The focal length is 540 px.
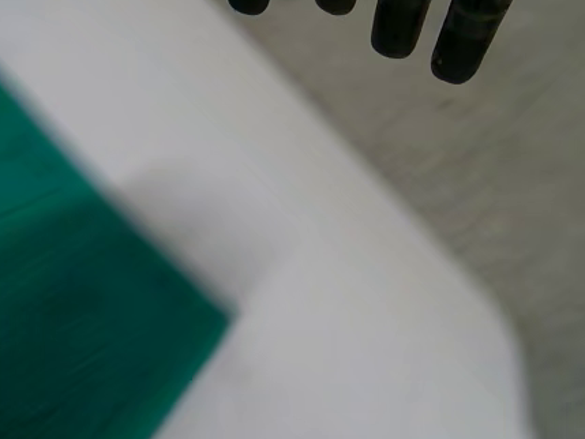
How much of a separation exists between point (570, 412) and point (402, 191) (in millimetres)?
311

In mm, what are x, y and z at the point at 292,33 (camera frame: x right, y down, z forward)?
(-1, -199, 572)

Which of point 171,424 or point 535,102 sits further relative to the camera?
point 535,102

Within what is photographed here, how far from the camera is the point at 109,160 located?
0.307 meters

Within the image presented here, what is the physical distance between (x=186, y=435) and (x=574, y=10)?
1.608 ft

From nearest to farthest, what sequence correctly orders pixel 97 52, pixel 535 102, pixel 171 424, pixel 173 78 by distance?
pixel 171 424 → pixel 97 52 → pixel 173 78 → pixel 535 102

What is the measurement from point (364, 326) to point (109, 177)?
228 millimetres

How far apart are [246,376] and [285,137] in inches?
12.57

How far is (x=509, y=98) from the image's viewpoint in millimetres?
541

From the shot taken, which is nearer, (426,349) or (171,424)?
(171,424)

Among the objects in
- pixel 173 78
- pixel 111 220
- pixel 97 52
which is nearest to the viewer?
pixel 111 220

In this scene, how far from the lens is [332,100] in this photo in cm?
58.6

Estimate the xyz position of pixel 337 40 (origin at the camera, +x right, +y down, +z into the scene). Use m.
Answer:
(0.046, -0.187, 0.563)

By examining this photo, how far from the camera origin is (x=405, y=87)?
22.14 inches

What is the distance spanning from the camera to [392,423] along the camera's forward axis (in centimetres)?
36.7

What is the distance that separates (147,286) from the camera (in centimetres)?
26.9

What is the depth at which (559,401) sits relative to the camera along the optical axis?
0.638 m

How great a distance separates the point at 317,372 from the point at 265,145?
23.5cm

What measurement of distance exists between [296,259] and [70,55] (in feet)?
0.709

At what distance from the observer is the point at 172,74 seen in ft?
1.459

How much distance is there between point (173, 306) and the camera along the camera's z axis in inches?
10.85

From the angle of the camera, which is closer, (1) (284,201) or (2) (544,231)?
(1) (284,201)

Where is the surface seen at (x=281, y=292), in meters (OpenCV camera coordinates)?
(-0.008, 0.048, 0.361)
